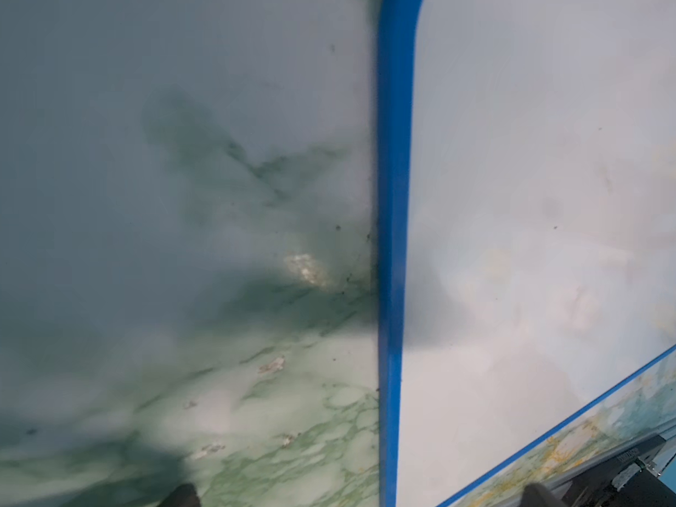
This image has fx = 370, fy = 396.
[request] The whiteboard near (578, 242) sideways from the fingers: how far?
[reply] right: 8.4 cm
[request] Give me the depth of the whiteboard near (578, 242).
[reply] 13.7 cm
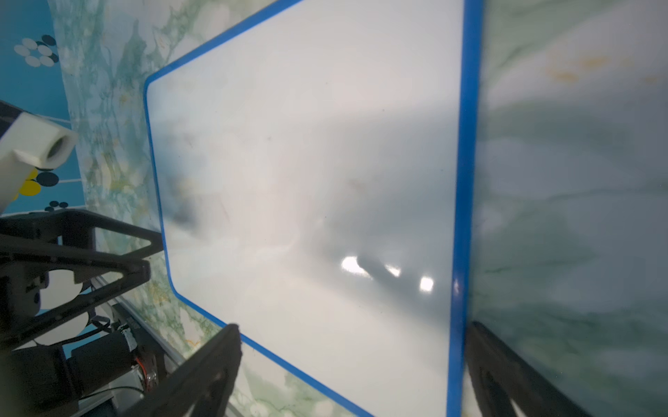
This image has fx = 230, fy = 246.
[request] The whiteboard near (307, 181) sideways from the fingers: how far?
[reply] left: 2.2 cm
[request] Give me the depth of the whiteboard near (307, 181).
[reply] 12.9 cm
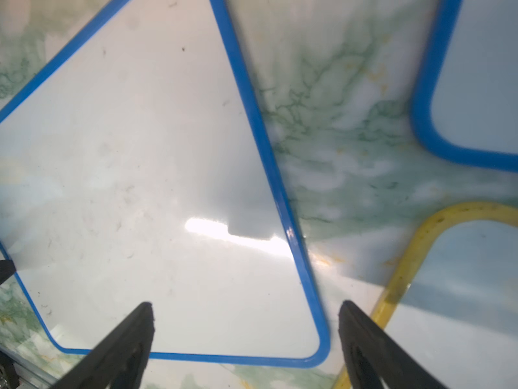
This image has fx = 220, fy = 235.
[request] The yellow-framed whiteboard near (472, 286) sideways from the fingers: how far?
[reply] right: 10.0 cm
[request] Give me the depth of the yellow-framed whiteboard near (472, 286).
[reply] 9.2 cm
